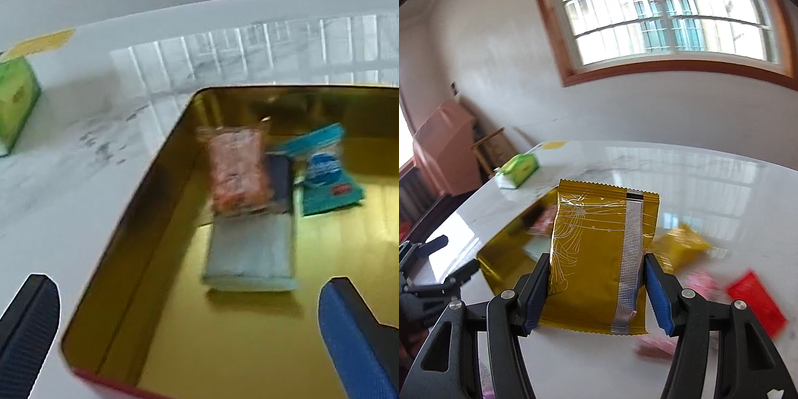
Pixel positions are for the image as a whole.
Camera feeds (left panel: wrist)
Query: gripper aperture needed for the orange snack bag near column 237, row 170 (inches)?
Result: It measures about 1.4 inches.
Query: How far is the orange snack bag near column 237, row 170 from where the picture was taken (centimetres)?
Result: Somewhere near 28.2 centimetres.
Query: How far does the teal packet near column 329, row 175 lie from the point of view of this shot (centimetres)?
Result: Its depth is about 28.2 centimetres.
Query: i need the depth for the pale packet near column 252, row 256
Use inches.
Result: Roughly 9.8 inches from the viewpoint.
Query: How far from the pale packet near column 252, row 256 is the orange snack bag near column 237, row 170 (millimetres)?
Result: I'd say 60 millimetres.
